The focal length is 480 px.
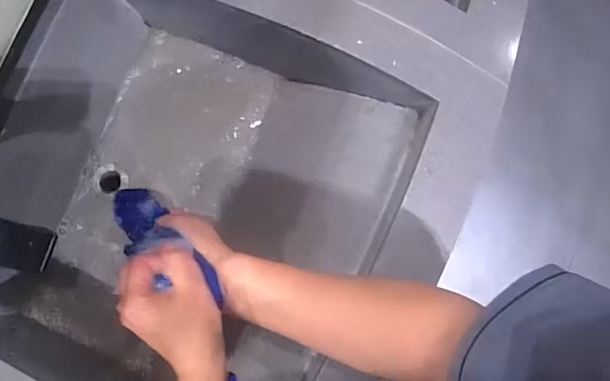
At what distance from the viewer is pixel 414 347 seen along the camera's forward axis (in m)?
0.334

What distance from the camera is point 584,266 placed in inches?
58.31

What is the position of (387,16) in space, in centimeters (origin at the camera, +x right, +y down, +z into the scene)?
(10.5, -20.2, 53.4)

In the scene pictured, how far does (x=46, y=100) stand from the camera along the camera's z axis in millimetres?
529

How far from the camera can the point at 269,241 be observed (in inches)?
24.73

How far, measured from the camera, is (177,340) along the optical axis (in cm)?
36.1

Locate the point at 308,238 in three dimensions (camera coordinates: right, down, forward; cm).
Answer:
(0.4, 5.9, 60.3)

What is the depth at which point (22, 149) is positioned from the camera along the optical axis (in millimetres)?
518

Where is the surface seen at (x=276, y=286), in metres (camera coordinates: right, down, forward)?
(-0.024, 0.081, 0.404)

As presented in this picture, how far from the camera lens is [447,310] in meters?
0.342

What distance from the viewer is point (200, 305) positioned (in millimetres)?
370

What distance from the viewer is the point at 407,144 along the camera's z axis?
585 mm
